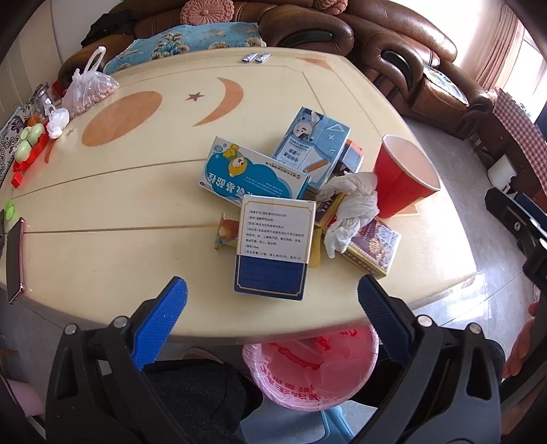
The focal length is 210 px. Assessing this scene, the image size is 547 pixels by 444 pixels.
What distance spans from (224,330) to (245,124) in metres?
0.287

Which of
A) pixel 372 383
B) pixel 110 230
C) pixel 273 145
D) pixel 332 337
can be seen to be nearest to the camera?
pixel 110 230

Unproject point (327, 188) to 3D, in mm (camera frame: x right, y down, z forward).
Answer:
(55, -33, 210)

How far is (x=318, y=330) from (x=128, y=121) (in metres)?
0.464

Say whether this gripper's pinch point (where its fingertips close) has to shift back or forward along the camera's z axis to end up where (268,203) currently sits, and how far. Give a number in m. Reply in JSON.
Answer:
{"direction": "forward", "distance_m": 0.039}

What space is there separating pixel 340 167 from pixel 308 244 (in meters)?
0.138

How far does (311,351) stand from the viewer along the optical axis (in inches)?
21.06

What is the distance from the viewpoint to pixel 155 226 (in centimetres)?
21.5

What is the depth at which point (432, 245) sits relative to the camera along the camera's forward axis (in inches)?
9.25

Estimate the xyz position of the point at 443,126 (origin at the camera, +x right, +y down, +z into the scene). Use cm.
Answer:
(140.7, -77.7, 118.7)

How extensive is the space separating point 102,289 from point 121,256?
4.8 cm

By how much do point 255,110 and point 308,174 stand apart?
193 millimetres

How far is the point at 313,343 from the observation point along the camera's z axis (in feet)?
1.810

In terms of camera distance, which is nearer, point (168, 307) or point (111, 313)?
point (168, 307)

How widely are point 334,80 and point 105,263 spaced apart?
1.941 feet

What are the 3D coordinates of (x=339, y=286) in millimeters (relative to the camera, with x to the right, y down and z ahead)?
(68, 69, 203)

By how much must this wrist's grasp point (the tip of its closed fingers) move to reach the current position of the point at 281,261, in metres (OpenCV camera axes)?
(0.006, -0.001, 0.039)

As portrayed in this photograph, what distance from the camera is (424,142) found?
1.128 m

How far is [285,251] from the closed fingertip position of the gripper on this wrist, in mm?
41

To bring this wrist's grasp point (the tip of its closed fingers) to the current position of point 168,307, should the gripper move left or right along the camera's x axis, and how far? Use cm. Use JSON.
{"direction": "left", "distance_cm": 5.0}

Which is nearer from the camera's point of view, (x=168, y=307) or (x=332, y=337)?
(x=168, y=307)

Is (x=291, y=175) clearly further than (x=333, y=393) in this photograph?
No

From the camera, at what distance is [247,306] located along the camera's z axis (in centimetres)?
18.7

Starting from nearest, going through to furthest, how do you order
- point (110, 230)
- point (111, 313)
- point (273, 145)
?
point (111, 313) < point (110, 230) < point (273, 145)

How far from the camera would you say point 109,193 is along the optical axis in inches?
9.03

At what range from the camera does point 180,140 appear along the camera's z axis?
282 millimetres

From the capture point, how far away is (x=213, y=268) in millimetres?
201
